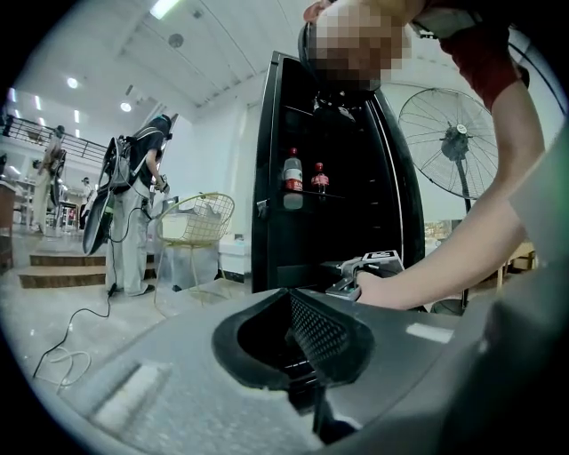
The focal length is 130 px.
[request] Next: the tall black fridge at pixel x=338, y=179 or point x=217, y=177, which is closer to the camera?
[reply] the tall black fridge at pixel x=338, y=179
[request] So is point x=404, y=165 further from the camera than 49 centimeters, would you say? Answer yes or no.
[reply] no
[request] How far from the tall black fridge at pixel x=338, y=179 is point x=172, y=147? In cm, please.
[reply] about 342 centimeters
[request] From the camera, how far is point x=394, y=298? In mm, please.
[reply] about 143 millimeters
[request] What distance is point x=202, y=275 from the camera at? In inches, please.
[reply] about 46 inches
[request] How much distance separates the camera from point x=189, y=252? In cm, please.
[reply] about 103 centimeters
